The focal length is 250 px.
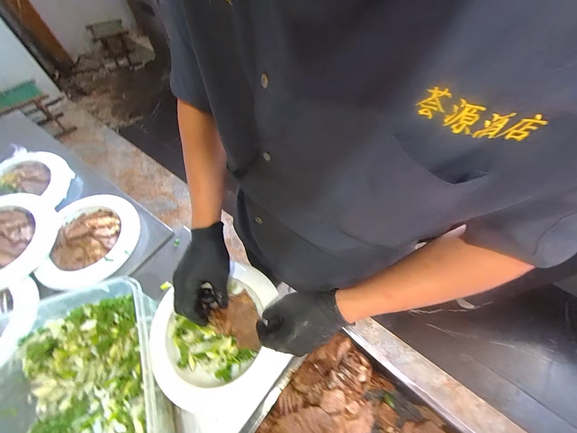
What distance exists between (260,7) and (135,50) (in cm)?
238.7

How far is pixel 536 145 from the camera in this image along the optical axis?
17.7 centimetres

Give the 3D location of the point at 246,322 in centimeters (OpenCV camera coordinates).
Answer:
(-7.5, 18.8, 43.9)

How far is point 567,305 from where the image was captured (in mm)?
1454

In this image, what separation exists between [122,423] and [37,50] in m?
2.332

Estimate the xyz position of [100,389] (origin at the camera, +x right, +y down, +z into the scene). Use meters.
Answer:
(-0.354, 0.325, 0.468)

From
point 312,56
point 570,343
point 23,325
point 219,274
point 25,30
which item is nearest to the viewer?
point 312,56

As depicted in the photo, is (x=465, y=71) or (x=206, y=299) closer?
(x=465, y=71)

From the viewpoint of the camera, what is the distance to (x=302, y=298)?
38.1 centimetres

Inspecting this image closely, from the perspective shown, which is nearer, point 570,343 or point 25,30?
point 570,343

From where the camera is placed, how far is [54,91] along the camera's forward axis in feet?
4.754

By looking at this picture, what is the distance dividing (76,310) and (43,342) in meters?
0.099

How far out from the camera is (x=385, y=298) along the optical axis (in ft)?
1.078

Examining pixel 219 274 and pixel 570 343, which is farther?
pixel 570 343

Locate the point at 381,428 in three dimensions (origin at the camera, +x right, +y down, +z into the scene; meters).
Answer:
(0.182, 0.417, 0.488)

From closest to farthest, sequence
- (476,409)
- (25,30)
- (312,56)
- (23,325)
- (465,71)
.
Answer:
(465,71), (312,56), (23,325), (476,409), (25,30)

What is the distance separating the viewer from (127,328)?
49.8 centimetres

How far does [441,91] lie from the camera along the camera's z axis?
0.177 meters

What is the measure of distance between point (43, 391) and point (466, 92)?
2.581ft

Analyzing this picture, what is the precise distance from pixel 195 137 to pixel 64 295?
0.384m

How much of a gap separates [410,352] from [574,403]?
2.785 feet

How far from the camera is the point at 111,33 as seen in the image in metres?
1.881

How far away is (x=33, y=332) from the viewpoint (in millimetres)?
487
